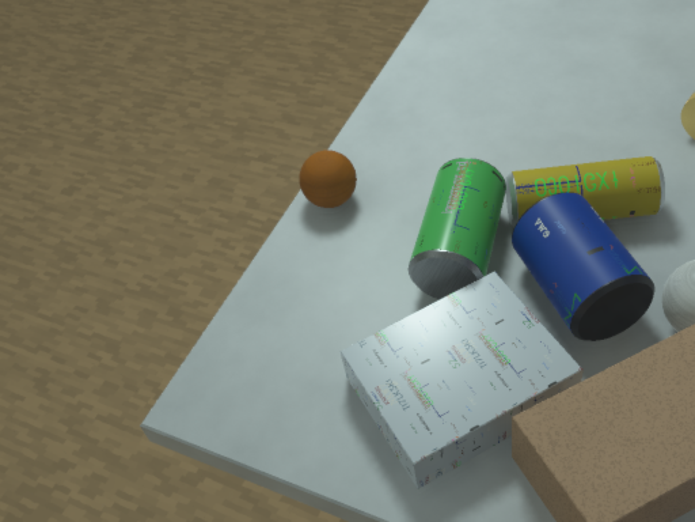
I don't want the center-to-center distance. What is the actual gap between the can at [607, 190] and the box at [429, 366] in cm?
Approx. 7.2 cm.

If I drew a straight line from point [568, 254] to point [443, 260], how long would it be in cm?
Approx. 10.0 cm.

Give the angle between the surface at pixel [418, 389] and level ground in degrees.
Approx. 0°.

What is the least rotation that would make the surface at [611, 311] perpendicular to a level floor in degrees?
Approx. 0°.

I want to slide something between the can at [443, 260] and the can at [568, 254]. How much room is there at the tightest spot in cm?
Approx. 1.6 cm.

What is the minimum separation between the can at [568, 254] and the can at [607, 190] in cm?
Approx. 0.5 cm.

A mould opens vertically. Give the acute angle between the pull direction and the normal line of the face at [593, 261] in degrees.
Approx. 10°.

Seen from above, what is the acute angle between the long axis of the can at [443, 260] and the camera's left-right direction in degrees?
Approx. 74°.

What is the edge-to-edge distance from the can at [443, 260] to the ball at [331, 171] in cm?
Approx. 7.9 cm.

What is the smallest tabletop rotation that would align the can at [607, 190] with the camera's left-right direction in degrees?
Approx. 0°.

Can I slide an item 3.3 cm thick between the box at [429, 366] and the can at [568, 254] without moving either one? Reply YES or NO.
NO.

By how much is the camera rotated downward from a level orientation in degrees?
Approx. 48°.

